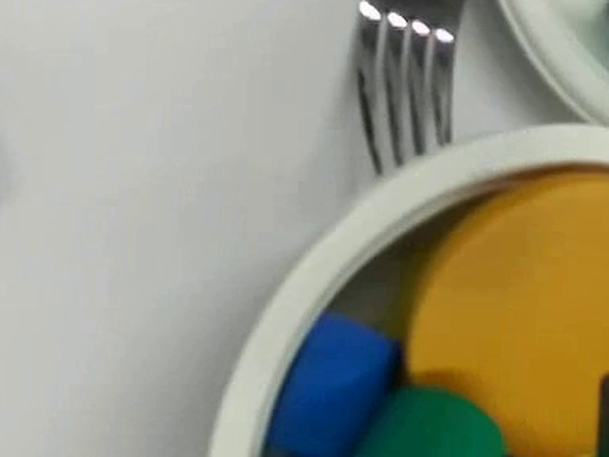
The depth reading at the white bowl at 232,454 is 270 mm.
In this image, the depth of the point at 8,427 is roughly 268 mm.
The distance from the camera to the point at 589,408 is 283 mm.
